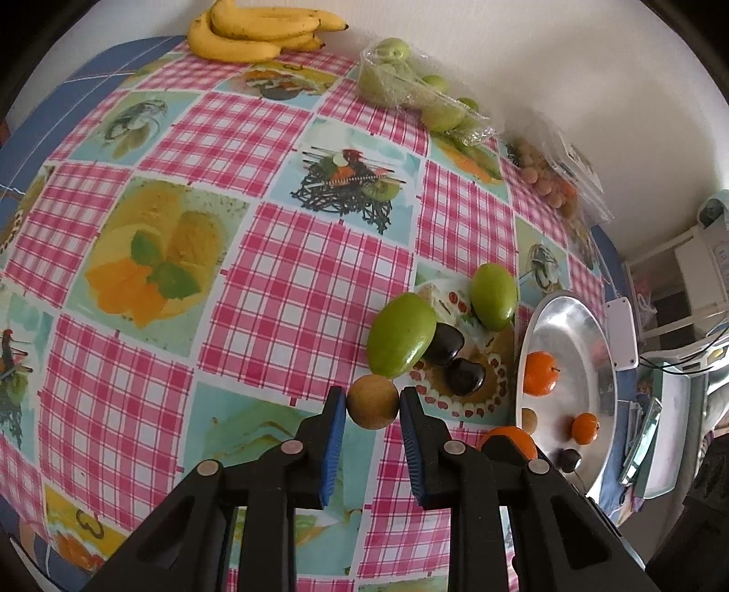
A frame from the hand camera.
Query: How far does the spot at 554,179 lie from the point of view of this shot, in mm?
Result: 330 millimetres
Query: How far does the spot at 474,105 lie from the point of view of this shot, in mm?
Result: 282 millimetres
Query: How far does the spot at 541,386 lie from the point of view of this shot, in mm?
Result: 200 millimetres
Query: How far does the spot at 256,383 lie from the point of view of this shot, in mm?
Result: 150 millimetres
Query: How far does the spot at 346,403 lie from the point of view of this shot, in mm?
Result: 123 millimetres
